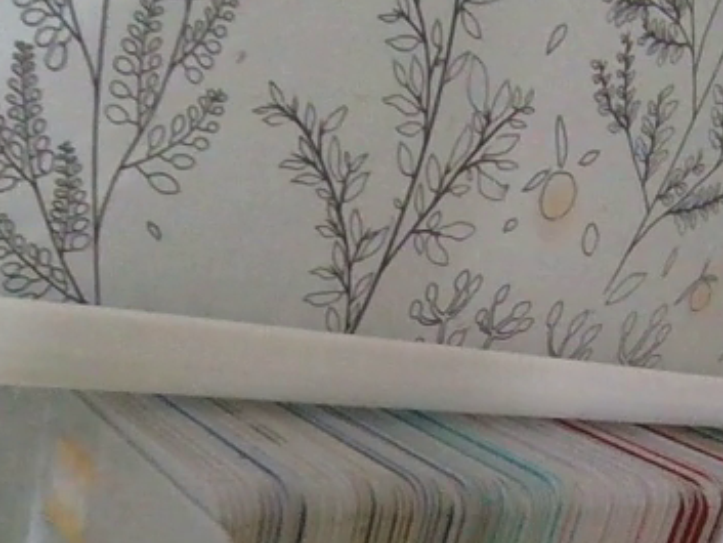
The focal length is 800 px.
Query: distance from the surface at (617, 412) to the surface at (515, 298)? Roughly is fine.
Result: About 5cm.
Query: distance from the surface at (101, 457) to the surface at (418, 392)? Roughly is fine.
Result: About 4cm.
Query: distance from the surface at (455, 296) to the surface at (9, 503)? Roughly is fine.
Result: About 8cm.
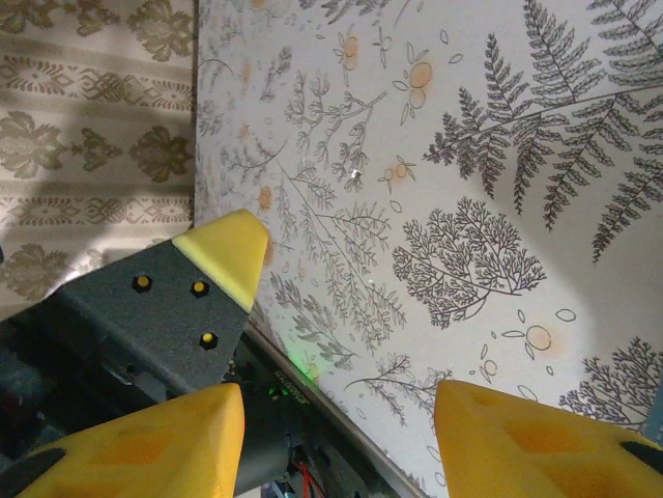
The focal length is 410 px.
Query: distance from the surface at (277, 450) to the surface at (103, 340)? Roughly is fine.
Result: About 18cm.
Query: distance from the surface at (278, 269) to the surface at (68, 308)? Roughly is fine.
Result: About 19cm.
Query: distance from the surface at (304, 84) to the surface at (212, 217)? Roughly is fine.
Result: About 20cm.
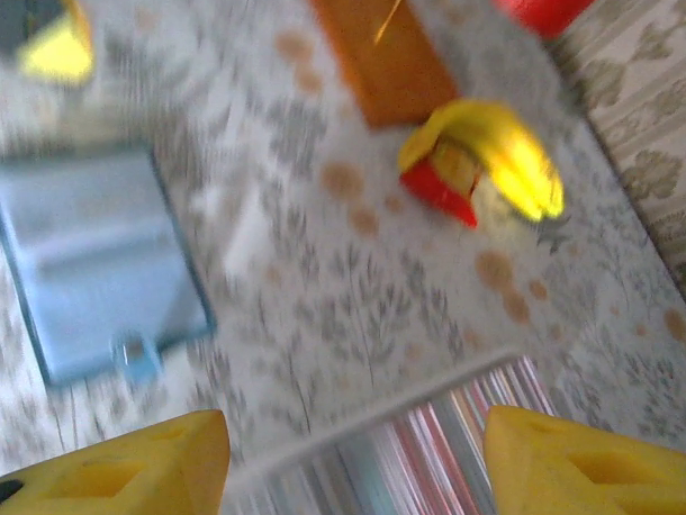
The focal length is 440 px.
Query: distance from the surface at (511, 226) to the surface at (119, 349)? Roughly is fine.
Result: About 37cm.
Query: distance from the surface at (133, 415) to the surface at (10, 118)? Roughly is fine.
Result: About 22cm.
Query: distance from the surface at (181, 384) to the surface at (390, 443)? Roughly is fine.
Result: About 14cm.
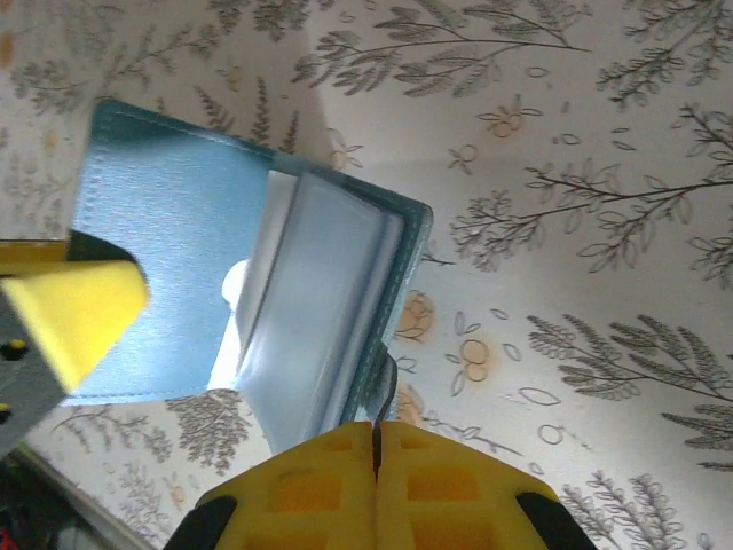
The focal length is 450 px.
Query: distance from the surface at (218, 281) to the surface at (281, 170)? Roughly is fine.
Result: About 5cm.
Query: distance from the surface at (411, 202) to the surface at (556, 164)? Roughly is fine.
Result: About 5cm.
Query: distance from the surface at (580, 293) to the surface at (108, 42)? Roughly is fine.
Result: About 29cm.
